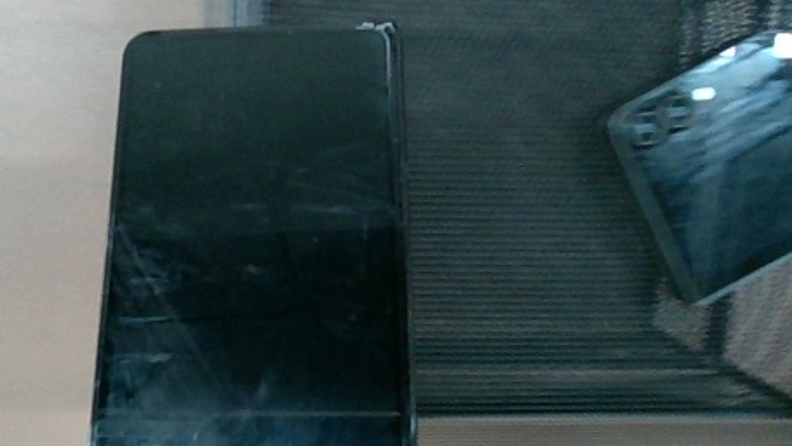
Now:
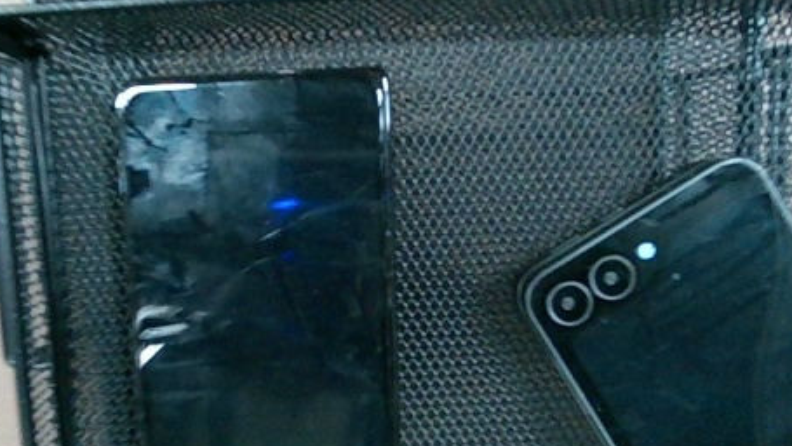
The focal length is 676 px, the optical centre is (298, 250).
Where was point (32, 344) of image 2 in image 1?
hidden
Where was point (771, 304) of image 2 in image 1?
[788, 138]
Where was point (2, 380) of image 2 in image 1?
hidden
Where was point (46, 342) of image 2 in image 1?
hidden
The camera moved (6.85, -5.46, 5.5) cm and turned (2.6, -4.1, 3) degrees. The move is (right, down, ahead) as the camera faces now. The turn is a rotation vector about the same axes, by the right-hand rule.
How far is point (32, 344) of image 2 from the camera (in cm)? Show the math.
In image 1: hidden, so can't triangulate
Depth by eye ~ 18.5 cm
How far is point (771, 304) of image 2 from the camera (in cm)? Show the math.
In image 1: (788, 138)
Lens distortion: small
With the camera's turn undone = (788, 138) rotated by (-2.6, 4.1, -3) degrees = (856, 136)
Parallax in y = 136 - 304 = -168 px
Pixels from centre = 136 - 250 = -114 px
Depth = (focal length * move down - pixels from centre * move ahead) / parallax = (676 * (-5.46) - (-114) * 5.5) / (-168) = (-3690.96 - (-627)) / (-168) = -3063.96 / (-168) = 18.2 cm
